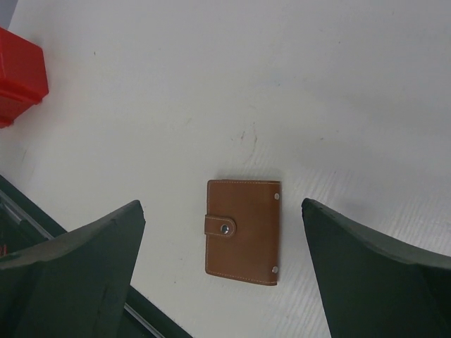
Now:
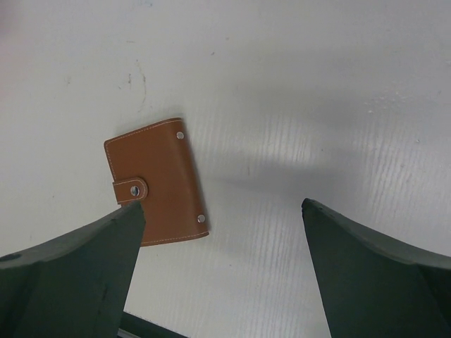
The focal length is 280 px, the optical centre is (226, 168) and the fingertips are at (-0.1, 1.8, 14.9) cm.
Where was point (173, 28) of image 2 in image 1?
[292, 108]
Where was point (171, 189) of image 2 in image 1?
[256, 238]
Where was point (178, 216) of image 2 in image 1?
[255, 261]
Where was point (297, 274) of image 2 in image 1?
out of view
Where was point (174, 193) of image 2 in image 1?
[257, 241]
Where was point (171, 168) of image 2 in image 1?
[261, 221]
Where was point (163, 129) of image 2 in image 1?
[264, 188]
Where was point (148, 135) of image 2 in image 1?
[248, 187]
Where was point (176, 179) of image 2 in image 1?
[262, 231]
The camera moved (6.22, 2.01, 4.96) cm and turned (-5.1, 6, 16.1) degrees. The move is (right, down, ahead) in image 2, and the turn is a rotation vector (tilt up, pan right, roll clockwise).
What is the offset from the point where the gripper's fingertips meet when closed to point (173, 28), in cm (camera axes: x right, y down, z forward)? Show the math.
Same point in image 1: (292, 108)
Lens distortion: small
Without the rotation = (292, 108) rotated by (5.1, -6, -16.1) degrees = (241, 71)
Parallax in x = 241 - 173 = 68 px
Pixels from centre = 241 - 226 = 15 px
Depth = (focal length · move right - pixels from centre · move ahead) / parallax = (280 · 6.22 - 15 · 4.96) / 68 = (1741.6 - 74.4) / 68 = 1667.2 / 68 = 24.5 cm
Right of the camera = (x - centre x) · depth / focal length = (173 - 226) · 24.5 / 280 = -4.6 cm
Down from the camera = (y - centre y) · depth / focal length = (28 - 168) · 24.5 / 280 = -12.2 cm
From the fingertips = (right, down, depth) - fingertips = (-4.6, -12.2, 24.5) - (-0.1, 1.8, 14.9) = (-4.5, -14.0, 9.6) cm
Between the fingers? no
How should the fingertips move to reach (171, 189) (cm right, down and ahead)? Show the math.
Same point in image 1: (256, 238)
Lens distortion: small
Without the rotation = (256, 238) rotated by (5.1, -6, -16.1) degrees = (241, 205)
Parallax in x = 241 - 171 = 70 px
Pixels from centre = 241 - 226 = 15 px
Depth = (focal length · move right - pixels from centre · move ahead) / parallax = (280 · 6.22 - 15 · 4.96) / 70 = (1741.6 - 74.4) / 70 = 1667.2 / 70 = 23.8 cm
Right of the camera = (x - centre x) · depth / focal length = (171 - 226) · 23.8 / 280 = -4.7 cm
Down from the camera = (y - centre y) · depth / focal length = (189 - 168) · 23.8 / 280 = 1.8 cm
From the fingertips = (right, down, depth) - fingertips = (-4.7, 1.8, 23.8) - (-0.1, 1.8, 14.9) = (-4.6, 0.0, 8.9) cm
Between the fingers? no
